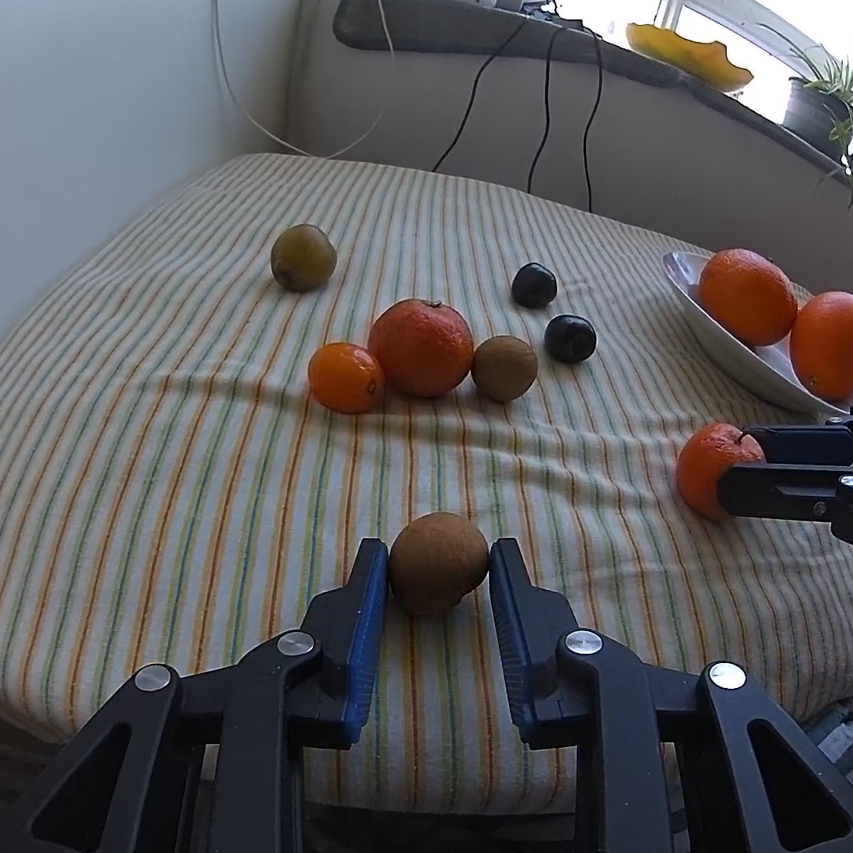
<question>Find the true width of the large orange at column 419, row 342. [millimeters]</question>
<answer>roughly 35 millimeters</answer>
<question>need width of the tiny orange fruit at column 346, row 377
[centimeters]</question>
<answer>roughly 2.6 centimeters</answer>
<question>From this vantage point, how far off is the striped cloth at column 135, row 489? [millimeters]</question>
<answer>roughly 126 millimeters</answer>
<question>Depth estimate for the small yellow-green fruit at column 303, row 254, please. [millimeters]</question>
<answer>roughly 212 millimeters</answer>
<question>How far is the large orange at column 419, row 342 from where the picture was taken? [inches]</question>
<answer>roughly 6.4 inches</answer>
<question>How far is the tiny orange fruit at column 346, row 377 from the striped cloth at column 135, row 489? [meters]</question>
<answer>roughly 0.079 meters</answer>
